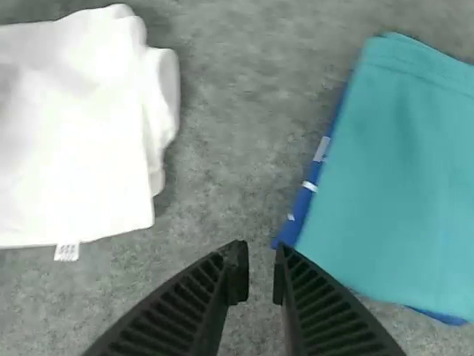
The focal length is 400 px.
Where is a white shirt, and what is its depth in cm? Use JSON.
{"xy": [62, 152], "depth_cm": 27.3}
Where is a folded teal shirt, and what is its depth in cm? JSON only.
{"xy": [433, 189], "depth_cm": 26.4}
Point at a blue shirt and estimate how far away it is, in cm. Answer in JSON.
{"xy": [298, 211], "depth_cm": 27.9}
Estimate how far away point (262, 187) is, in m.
0.292
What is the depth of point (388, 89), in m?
0.266
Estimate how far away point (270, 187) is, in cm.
29.3
